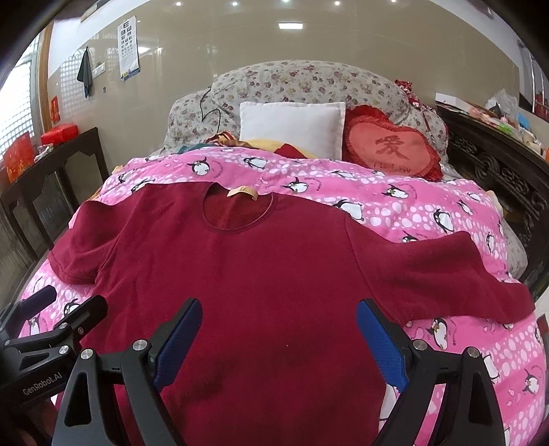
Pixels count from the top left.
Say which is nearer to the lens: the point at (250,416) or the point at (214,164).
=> point at (250,416)
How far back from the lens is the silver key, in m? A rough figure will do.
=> No silver key in view.
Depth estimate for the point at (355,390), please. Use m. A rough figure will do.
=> 0.13
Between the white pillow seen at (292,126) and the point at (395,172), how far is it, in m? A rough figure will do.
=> 0.39
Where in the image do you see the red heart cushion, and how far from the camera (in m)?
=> (390,148), 0.62 m
